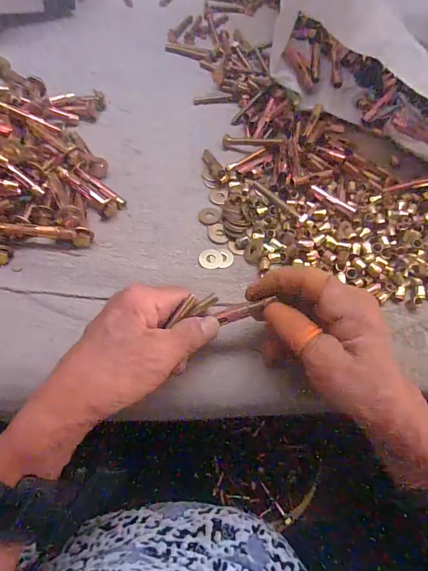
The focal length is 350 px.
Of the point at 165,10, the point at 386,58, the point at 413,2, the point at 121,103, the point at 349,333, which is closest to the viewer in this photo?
the point at 349,333

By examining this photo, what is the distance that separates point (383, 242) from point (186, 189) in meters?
0.19

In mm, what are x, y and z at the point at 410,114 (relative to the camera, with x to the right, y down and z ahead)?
(211, -182, 372)

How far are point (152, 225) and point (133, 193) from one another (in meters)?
0.04

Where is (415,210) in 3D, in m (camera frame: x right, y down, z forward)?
(0.193, -0.072, 0.332)

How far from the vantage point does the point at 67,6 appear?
17.64 inches

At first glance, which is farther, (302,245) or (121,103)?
(121,103)

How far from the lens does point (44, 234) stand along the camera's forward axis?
0.29 meters

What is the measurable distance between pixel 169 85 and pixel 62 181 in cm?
19.1

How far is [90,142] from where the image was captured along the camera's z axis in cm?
35.5

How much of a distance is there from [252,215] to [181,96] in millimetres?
188

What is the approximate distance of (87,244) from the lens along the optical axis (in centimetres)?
29.9

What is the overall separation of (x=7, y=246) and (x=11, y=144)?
9.1 cm

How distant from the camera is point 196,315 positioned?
24.3 cm

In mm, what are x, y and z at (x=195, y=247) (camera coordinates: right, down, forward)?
(-17, -34, 314)

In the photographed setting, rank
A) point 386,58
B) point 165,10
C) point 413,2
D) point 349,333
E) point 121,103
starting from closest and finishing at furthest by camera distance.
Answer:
1. point 349,333
2. point 386,58
3. point 413,2
4. point 121,103
5. point 165,10

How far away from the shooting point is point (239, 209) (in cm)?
33.2

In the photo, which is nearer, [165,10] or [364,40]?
[364,40]

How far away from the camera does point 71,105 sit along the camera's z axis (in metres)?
0.36

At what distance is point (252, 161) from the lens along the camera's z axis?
361 mm

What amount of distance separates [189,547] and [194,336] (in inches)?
6.76

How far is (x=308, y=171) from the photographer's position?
0.34m
